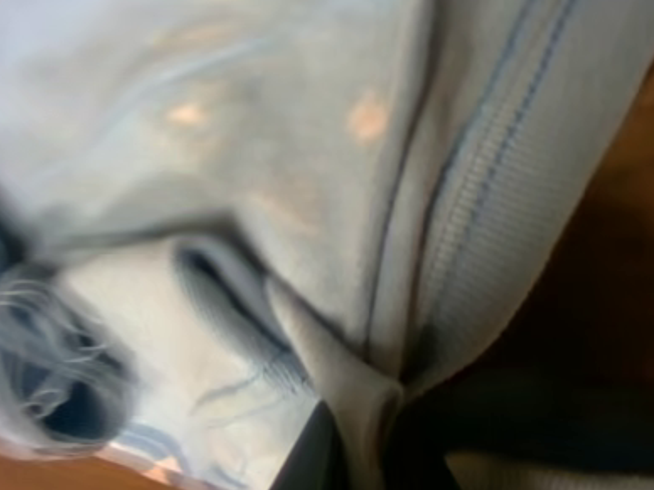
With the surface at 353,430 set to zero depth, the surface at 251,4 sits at 6 cm.
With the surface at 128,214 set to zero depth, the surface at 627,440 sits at -6 cm.
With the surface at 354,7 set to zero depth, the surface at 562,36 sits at -2 cm.
